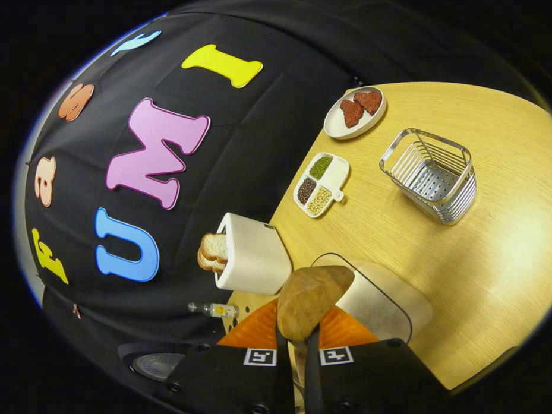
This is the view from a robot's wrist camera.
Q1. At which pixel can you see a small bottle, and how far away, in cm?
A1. x=214, y=309, 57 cm

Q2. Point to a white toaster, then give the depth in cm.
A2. x=249, y=254, 38 cm

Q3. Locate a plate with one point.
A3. x=355, y=106

